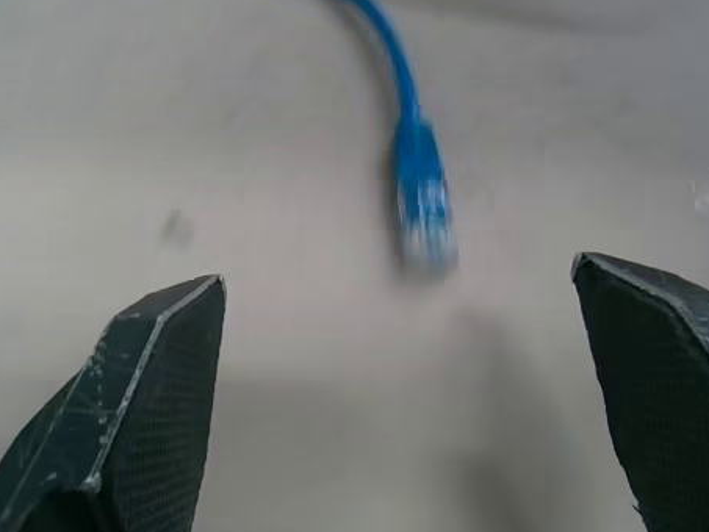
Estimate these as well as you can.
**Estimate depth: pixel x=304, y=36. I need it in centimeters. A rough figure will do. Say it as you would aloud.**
Seventeen centimetres.

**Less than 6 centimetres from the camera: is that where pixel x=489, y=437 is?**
No.

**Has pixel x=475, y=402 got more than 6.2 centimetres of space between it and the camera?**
Yes.

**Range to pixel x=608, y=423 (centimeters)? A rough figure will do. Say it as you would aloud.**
Nine centimetres.

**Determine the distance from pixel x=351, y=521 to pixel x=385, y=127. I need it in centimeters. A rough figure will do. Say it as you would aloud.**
Nine centimetres.

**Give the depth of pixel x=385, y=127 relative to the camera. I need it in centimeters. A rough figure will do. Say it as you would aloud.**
Fifteen centimetres.

